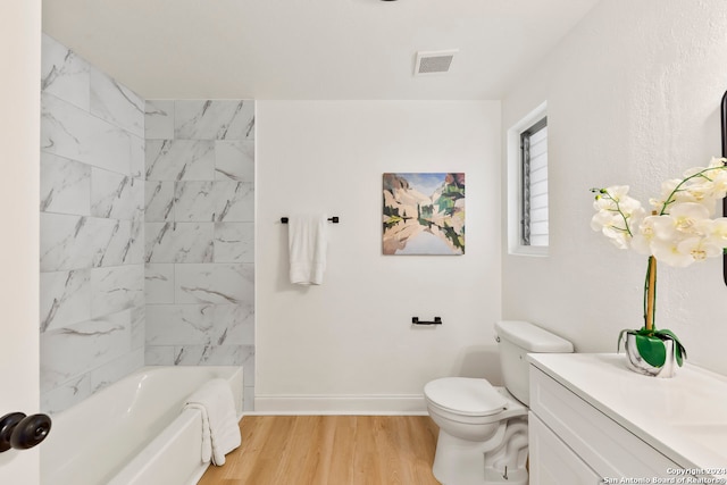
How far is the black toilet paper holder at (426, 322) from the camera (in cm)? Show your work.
Edge pixels: (411, 321), (441, 321)
Physical span ~ 22.0 cm
Span in the image = 441 - 411 = 30 px
Focal length ~ 360 px
Distance = focal length * physical span / span in the image = 360 * 22.0 / 30 = 264.0 cm
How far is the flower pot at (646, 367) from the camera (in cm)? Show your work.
Edge pixels: (624, 351), (676, 360)
Physical span ~ 16.5 cm
Span in the image = sqrt((676 - 624)**2 + (360 - 351)**2) = 53 px
Distance = focal length * physical span / span in the image = 360 * 16.5 / 53 = 112.1 cm
